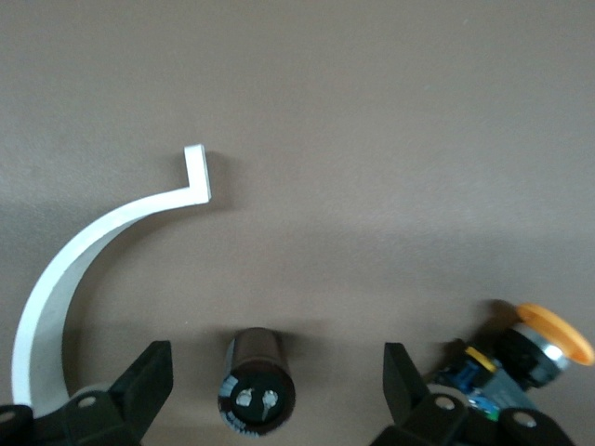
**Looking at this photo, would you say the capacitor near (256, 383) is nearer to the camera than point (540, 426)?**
No.

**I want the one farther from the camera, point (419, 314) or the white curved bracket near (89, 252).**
Point (419, 314) is the more distant one.

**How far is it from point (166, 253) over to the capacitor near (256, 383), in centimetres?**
It comes to 8 centimetres.

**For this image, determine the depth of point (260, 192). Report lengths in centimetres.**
Its depth is about 18 centimetres.

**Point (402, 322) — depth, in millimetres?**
Somewhere near 186 millimetres.

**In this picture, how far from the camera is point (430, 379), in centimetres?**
Depth: 19 centimetres.

